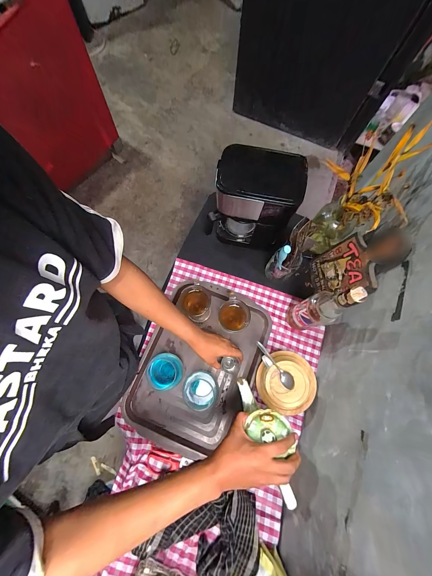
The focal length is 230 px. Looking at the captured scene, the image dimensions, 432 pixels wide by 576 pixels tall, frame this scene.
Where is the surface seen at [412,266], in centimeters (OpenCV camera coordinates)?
(37.3, -4.0, 43.3)

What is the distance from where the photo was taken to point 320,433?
52.0cm

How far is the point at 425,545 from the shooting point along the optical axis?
25.8 cm

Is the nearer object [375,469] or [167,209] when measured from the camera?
[375,469]

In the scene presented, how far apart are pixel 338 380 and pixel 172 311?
0.415 m

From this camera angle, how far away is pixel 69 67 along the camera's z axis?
114.2 cm

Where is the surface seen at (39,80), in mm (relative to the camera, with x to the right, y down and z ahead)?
(-928, -1091, 1199)

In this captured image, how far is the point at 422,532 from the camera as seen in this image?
0.870ft

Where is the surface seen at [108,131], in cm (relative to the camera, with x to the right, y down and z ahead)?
(-70.0, -101.6, 148.2)

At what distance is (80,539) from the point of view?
0.280 m

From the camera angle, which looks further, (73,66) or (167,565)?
(73,66)

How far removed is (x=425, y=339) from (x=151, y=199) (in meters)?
1.676

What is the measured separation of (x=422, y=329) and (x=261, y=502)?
54.6 cm

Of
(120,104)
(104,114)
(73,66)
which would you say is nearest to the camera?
(73,66)

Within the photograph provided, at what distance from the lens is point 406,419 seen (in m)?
0.331

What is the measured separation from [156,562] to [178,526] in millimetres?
82

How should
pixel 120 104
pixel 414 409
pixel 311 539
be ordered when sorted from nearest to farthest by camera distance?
pixel 414 409
pixel 311 539
pixel 120 104

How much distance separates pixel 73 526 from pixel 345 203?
767 millimetres

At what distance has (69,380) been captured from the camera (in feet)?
1.047

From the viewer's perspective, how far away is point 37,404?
10.66 inches

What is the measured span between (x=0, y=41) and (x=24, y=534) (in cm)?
183.0

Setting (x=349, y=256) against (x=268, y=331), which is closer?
(x=349, y=256)

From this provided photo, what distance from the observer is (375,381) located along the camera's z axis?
418 millimetres
